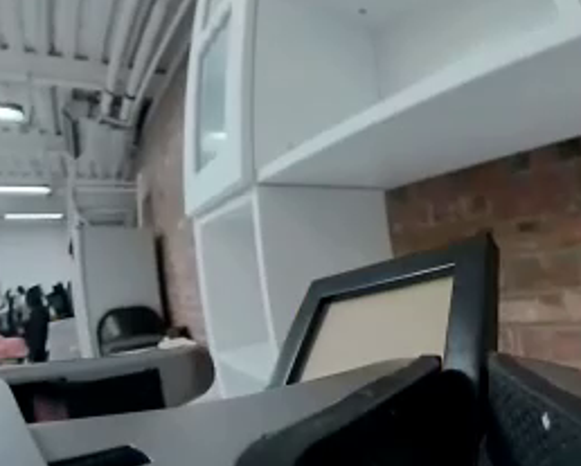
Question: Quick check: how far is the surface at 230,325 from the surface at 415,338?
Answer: 59.1 cm

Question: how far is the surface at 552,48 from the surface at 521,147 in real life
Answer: 24.5 cm

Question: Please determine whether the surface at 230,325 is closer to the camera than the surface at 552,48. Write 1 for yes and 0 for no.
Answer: 0

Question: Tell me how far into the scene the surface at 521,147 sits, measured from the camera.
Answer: 33.5 cm

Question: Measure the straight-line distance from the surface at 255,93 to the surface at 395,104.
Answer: 27.1 cm

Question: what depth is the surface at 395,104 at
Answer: 23.8 cm

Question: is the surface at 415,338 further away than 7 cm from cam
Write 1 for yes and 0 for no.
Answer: 1

